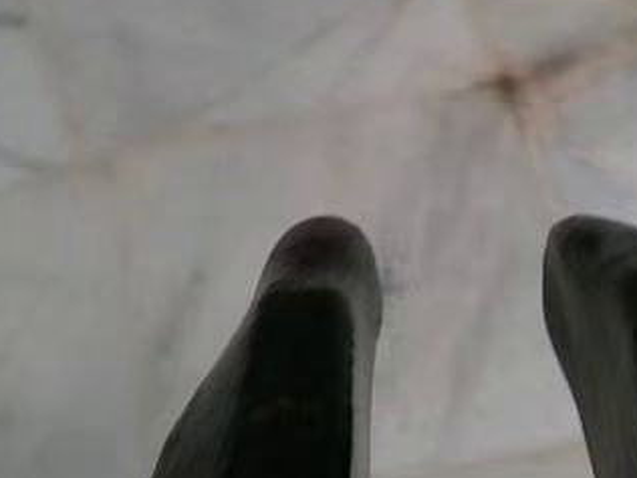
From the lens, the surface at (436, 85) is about 75 cm away.
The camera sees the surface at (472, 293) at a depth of 69 cm.
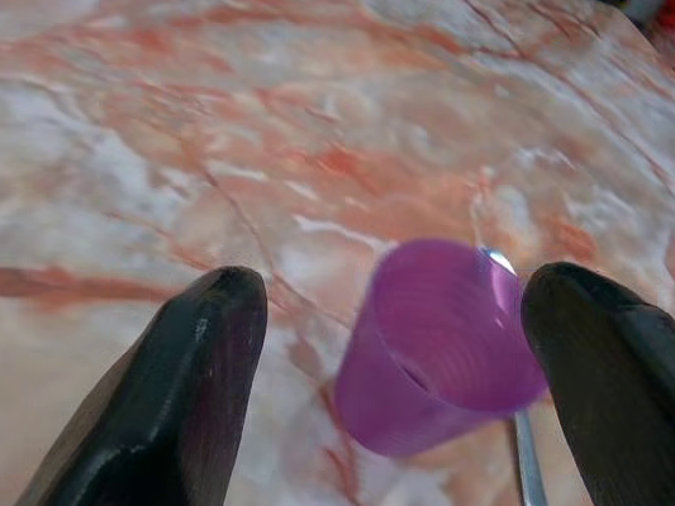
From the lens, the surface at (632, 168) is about 49 cm away.
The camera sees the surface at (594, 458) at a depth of 8 cm.
